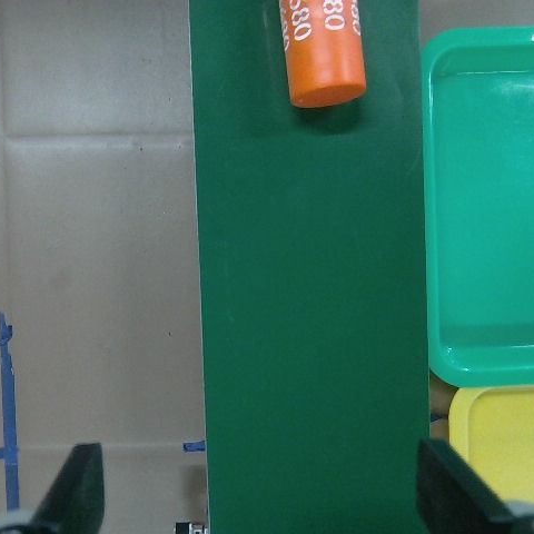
Measured only along the gripper's pointing direction, how far away from the fingertips is the green tray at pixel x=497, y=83? Measure in centimetres. No need to be exact.

26

I need to point straight at the green tray. How much left/right, how much up/down? Measure in centimetres. No need to be exact. Use signs: + is right and down.

21, -18

